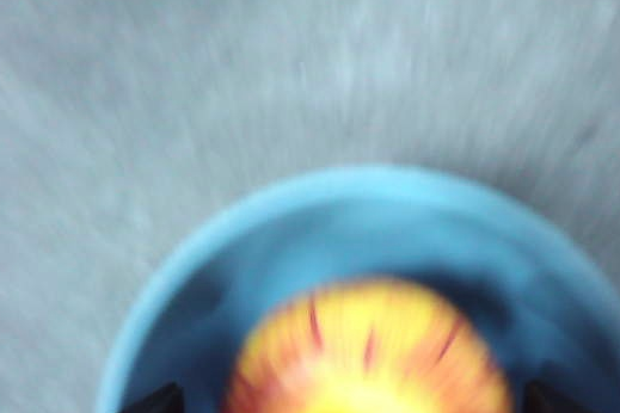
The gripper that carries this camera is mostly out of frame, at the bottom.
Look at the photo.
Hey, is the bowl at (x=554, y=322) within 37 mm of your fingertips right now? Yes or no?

No.

